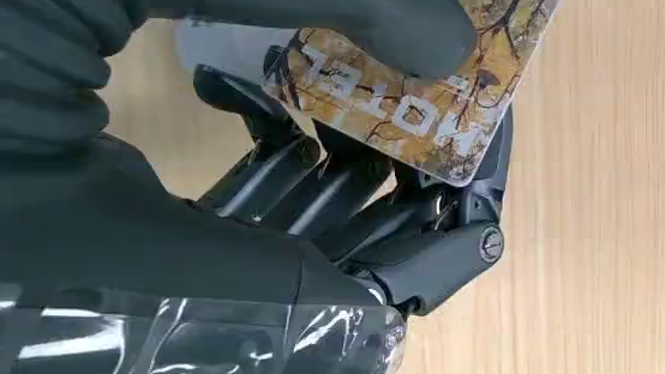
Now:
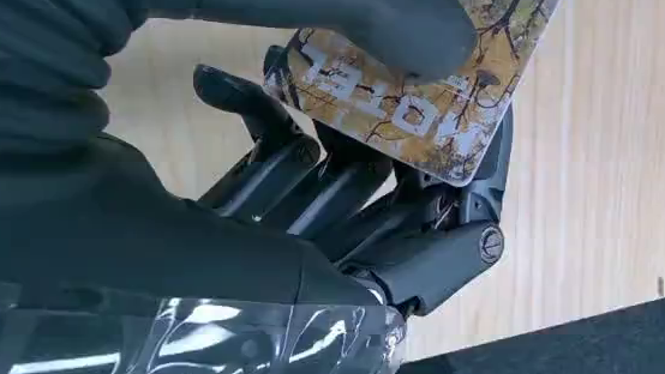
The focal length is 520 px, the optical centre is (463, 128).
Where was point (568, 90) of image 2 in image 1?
[541, 234]
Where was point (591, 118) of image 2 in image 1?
[563, 258]
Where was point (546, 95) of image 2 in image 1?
[521, 241]
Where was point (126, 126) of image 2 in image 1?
hidden
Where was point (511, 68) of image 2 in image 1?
moved
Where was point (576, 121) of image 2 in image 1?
[550, 263]
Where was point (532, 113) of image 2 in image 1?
[509, 259]
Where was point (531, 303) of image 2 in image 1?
out of view
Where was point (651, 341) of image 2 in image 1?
out of view
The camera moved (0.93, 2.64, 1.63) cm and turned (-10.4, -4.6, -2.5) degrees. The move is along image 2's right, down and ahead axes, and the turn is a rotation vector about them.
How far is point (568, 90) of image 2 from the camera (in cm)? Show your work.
In image 1: (541, 234)
Lens distortion: small
Corrected for the turn = (541, 234) rotated by (10.4, 4.6, 2.5) degrees = (580, 143)
Shift in y = 143 - 90 = 53 px
Pixels from centre = 143 - 128 = 15 px
Depth = (focal length × move down - pixels from centre × move ahead) / shift = (520 × 2.64 - 15 × 1.63) / 53 = (1372.8 - 24.45) / 53 = 1348.35 / 53 = 25.4 cm
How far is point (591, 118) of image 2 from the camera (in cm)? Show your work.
In image 1: (563, 258)
Lens distortion: small
Corrected for the turn = (563, 258) rotated by (10.4, 4.6, 2.5) degrees = (600, 168)
Shift in y = 168 - 118 = 50 px
Pixels from centre = 168 - 128 = 40 px
Depth = (focal length × move down - pixels from centre × move ahead) / shift = (520 × 2.64 - 40 × 1.63) / 50 = (1372.8 - 65.2) / 50 = 1307.6 / 50 = 26.2 cm
